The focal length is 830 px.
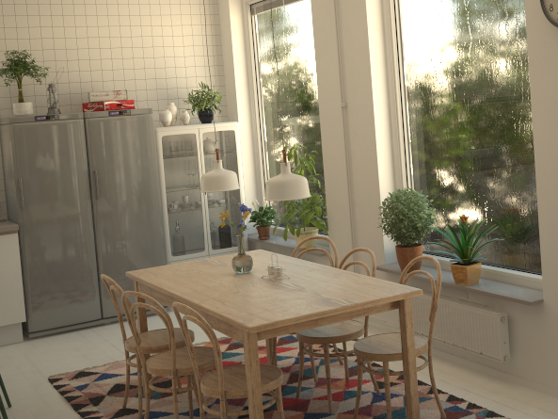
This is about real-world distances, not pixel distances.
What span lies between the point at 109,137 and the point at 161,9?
143 centimetres

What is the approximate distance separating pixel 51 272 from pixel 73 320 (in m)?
0.44

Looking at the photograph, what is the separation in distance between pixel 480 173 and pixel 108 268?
134 inches

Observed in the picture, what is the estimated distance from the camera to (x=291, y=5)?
22.9 ft

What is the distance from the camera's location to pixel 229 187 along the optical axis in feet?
15.7

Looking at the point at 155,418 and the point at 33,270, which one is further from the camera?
the point at 33,270

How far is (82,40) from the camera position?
7363mm

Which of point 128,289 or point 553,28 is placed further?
point 128,289

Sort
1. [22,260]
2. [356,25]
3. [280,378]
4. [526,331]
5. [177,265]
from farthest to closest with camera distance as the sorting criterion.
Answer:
1. [22,260]
2. [356,25]
3. [177,265]
4. [526,331]
5. [280,378]

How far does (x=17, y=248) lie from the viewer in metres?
6.72

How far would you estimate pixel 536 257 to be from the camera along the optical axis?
15.4ft

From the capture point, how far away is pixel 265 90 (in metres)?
7.60

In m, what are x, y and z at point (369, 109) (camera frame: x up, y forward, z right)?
(0.70, 5.76, 0.63)

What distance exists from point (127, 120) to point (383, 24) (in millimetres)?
2454

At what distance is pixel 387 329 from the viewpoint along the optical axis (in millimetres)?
5866

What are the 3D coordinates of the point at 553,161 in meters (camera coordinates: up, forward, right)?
(0.25, 4.24, 1.43)

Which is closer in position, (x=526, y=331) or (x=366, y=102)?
(x=526, y=331)

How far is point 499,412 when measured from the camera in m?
4.35

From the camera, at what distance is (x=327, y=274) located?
4.51m

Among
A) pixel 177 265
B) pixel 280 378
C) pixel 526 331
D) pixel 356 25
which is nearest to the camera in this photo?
pixel 280 378

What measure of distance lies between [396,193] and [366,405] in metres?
1.44

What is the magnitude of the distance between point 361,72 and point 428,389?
225cm

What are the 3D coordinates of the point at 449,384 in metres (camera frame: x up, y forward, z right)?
(-1.01, 4.85, 0.99)
